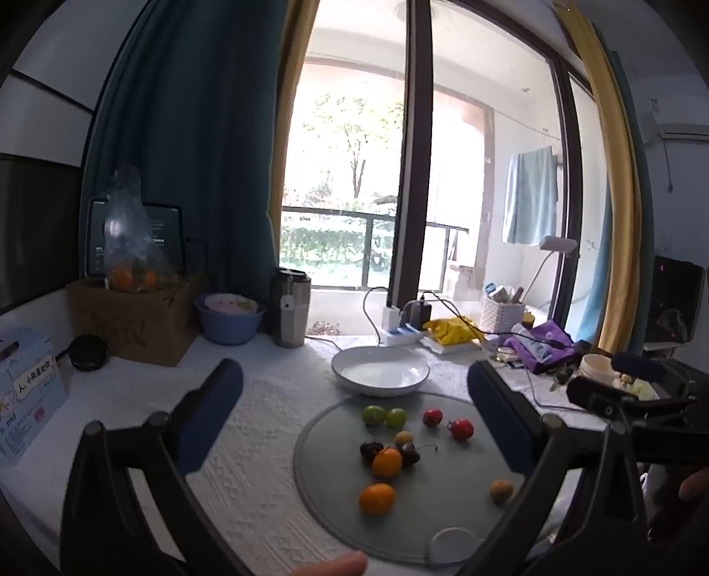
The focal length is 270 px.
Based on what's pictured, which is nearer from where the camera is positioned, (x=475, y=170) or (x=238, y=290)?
(x=238, y=290)

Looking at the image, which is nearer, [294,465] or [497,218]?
[294,465]

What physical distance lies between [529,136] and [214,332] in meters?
2.42

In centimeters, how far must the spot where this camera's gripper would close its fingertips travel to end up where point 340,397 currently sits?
31.6

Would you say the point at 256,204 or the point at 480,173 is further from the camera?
the point at 480,173

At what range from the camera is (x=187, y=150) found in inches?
19.13

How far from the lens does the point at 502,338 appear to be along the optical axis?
0.61 meters

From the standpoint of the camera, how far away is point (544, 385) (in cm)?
42.7

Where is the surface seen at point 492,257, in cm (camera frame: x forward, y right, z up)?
(225.8, 128.6, 26.4)

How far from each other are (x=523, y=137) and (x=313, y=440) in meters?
2.45

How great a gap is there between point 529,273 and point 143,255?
2735mm

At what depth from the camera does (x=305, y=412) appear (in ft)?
1.18

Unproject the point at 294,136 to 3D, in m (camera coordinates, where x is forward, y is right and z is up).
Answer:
(1.015, -0.245, 0.636)

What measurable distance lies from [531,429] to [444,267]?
250.8 cm

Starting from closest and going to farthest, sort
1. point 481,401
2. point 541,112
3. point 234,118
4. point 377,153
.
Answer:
point 481,401, point 234,118, point 377,153, point 541,112

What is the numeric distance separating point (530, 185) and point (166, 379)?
7.028 feet

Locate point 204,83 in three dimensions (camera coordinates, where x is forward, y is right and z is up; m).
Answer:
(0.430, -0.346, 0.475)

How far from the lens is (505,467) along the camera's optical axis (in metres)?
0.24

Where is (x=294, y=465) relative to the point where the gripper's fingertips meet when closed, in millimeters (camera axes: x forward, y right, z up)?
(124, -65, -169)

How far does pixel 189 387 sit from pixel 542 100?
9.587ft

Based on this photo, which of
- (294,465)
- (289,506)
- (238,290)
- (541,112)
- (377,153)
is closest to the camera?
(289,506)

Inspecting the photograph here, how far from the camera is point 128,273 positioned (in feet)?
1.13

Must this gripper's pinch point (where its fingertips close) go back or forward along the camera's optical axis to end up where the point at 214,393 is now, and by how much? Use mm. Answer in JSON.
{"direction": "back", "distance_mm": 44}

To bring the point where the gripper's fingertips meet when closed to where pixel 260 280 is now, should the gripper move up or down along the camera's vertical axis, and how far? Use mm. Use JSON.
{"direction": "up", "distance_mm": 46}

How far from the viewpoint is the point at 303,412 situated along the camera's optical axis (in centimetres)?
36.1

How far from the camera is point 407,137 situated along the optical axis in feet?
2.25

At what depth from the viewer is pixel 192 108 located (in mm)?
445
